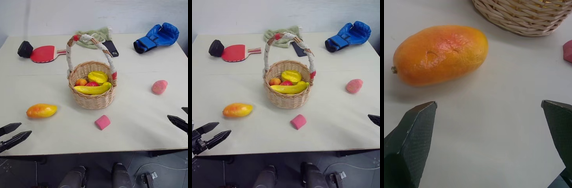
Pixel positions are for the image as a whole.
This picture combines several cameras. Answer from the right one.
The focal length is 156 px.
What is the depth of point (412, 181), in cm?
6.1
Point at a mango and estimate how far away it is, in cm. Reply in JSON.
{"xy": [440, 54], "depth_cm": 13.0}
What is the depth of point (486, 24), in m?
0.25
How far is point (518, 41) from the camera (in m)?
0.24
